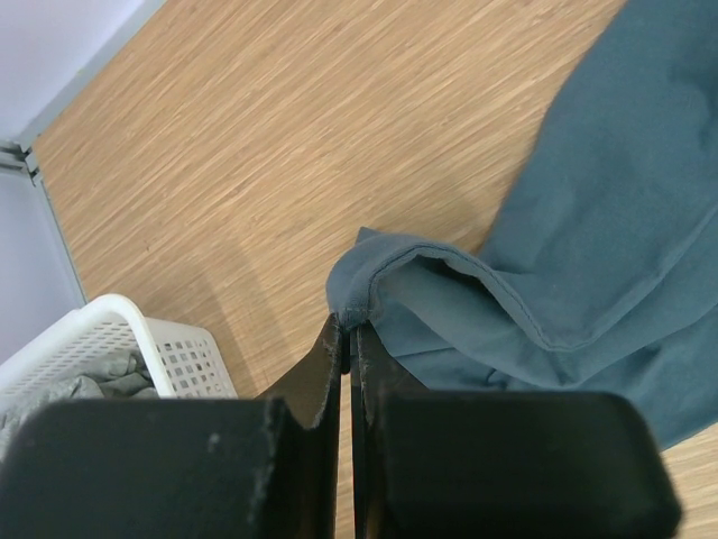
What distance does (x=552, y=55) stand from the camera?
0.975ft

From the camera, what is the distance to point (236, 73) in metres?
0.399

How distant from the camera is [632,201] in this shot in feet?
0.865

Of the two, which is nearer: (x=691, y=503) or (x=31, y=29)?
(x=691, y=503)

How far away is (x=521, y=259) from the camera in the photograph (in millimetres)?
289

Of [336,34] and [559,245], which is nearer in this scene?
[559,245]

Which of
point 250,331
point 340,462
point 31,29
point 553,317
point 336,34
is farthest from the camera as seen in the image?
point 31,29

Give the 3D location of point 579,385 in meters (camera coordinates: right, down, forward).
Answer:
(0.138, 0.072, 0.275)

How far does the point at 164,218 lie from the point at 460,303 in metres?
0.323

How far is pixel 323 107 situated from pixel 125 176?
238 millimetres

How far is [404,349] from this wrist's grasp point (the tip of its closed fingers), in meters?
0.183

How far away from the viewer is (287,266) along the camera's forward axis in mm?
382

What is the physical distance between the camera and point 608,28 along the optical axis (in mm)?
282

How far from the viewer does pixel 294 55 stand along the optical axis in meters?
0.375

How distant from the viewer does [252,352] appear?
1.305ft

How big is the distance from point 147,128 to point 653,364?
0.476m

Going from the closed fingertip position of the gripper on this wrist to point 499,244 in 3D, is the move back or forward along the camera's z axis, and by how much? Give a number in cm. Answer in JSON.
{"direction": "forward", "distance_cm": 14.9}

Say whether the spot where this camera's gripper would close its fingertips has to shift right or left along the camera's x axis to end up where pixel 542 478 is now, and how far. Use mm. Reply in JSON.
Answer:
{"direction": "right", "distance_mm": 16}

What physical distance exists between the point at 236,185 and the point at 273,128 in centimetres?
6.2

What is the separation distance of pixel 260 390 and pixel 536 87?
328 millimetres

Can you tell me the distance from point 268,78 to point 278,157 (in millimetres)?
72

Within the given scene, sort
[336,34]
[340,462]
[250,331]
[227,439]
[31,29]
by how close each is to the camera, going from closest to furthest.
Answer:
[227,439]
[340,462]
[336,34]
[250,331]
[31,29]

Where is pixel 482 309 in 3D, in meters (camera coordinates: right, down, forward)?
(0.070, 0.021, 0.252)

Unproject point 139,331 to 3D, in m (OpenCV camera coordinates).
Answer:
(-0.154, 0.042, 0.307)

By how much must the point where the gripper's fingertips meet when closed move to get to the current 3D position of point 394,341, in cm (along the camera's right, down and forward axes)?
(2.9, 3.3, 17.5)

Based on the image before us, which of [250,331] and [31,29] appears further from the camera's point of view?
[31,29]

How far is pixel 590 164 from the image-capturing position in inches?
10.90
